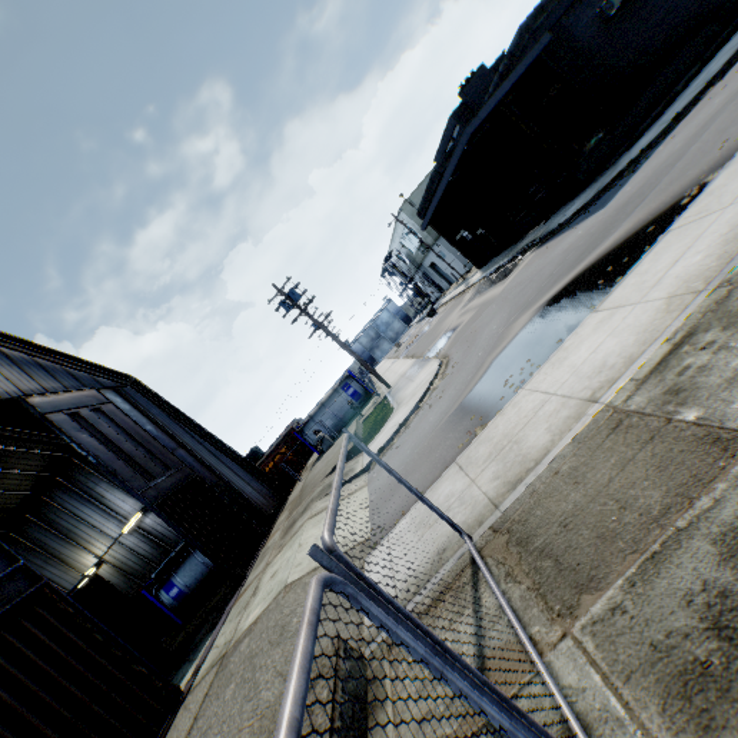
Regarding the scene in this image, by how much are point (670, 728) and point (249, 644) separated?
861cm

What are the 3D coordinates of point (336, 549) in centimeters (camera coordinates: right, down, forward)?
(-16, 92, 225)

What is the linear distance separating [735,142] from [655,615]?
35.1 feet

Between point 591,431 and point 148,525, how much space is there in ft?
88.4

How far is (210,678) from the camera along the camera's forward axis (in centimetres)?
957

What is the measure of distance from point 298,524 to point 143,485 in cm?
625

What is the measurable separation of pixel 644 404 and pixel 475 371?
889cm

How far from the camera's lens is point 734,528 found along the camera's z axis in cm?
313

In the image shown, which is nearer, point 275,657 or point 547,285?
point 275,657

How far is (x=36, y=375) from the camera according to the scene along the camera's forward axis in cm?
1809

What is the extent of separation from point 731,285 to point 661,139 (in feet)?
47.0

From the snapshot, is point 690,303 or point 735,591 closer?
point 735,591

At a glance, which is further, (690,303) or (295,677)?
(690,303)

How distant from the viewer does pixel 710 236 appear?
22.9ft

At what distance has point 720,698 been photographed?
2.42 m

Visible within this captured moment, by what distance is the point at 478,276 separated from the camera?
118 ft

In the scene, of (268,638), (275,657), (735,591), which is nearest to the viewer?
(735,591)

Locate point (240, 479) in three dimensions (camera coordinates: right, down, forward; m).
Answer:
(-6.97, 6.09, 24.17)

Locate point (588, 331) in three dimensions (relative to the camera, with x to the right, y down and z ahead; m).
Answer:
(3.75, -0.61, 8.13)

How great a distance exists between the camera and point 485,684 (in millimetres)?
2219

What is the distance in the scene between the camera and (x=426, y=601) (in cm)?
564

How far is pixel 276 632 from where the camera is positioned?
8216mm

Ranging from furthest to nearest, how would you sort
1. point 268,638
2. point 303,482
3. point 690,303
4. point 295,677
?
1. point 303,482
2. point 268,638
3. point 690,303
4. point 295,677
